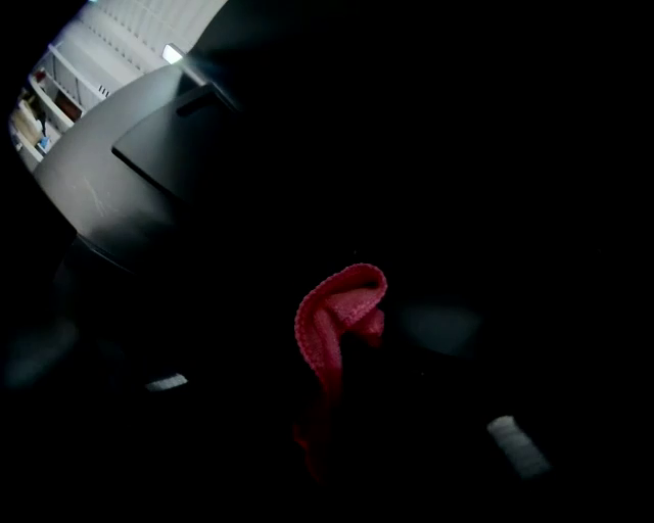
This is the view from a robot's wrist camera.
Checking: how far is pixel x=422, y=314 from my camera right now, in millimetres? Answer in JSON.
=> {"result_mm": 168}
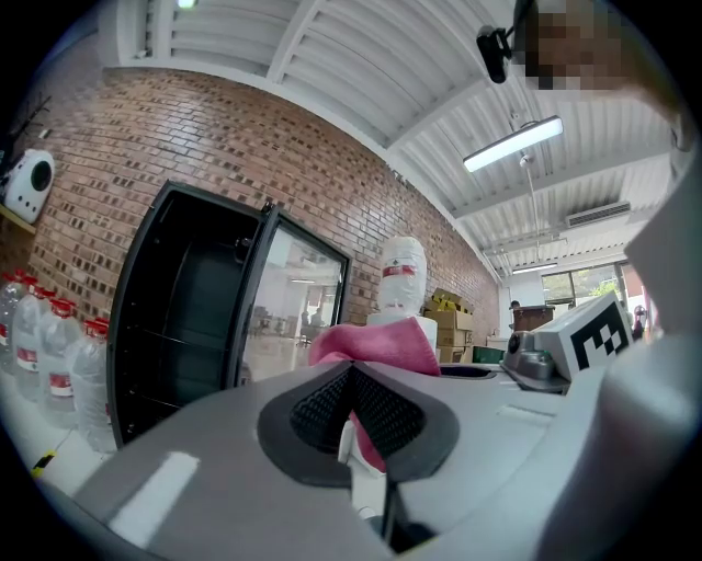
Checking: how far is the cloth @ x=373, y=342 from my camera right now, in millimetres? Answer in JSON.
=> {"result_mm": 136}
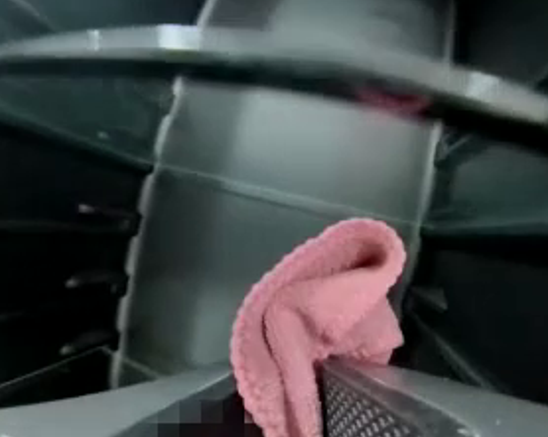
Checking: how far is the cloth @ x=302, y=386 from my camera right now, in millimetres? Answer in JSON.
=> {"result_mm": 97}
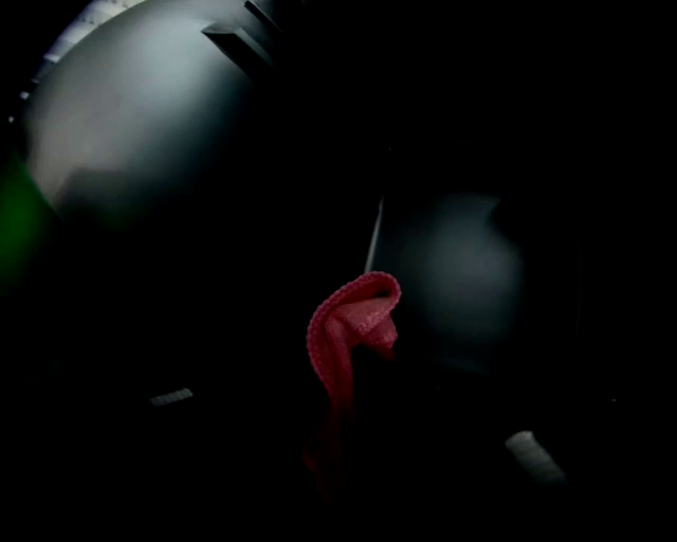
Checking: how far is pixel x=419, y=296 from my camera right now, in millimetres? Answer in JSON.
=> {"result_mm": 183}
